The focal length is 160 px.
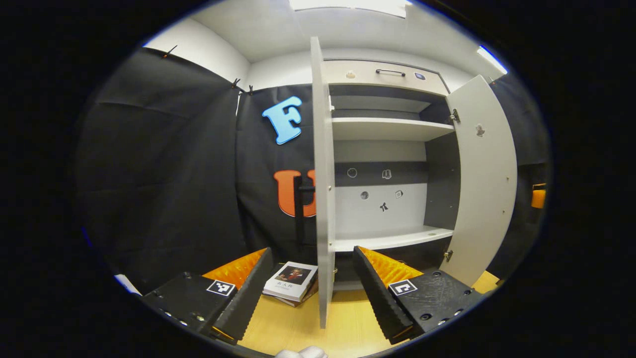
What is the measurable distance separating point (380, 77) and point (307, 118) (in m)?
0.580

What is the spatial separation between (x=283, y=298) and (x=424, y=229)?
0.678 m

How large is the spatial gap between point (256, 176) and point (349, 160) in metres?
0.547

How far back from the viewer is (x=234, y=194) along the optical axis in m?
0.848

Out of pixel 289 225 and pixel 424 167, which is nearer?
pixel 424 167

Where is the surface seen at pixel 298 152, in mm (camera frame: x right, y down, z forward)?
(-102, -191, 913)

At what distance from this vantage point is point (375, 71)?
0.398 meters

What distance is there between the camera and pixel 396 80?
39.1 centimetres

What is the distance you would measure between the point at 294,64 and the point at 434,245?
6.359 feet

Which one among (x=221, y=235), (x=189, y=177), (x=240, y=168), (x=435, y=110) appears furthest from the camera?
(x=240, y=168)

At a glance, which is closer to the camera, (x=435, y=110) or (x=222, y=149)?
(x=435, y=110)

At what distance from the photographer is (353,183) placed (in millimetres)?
714

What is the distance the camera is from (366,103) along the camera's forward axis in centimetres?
59.6

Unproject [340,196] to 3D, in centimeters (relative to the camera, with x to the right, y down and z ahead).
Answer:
(11.5, 7.9, 72.5)

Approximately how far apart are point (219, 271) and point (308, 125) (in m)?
0.945

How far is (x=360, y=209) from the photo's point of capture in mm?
714

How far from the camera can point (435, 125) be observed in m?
0.395

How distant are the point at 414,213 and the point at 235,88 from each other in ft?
4.547

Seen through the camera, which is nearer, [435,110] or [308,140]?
[435,110]

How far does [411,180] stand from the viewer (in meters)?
0.671

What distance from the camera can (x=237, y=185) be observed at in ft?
2.944

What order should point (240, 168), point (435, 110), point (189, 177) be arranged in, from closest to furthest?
point (435, 110) → point (189, 177) → point (240, 168)

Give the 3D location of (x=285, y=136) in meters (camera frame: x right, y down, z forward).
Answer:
(-0.183, -0.303, 0.916)
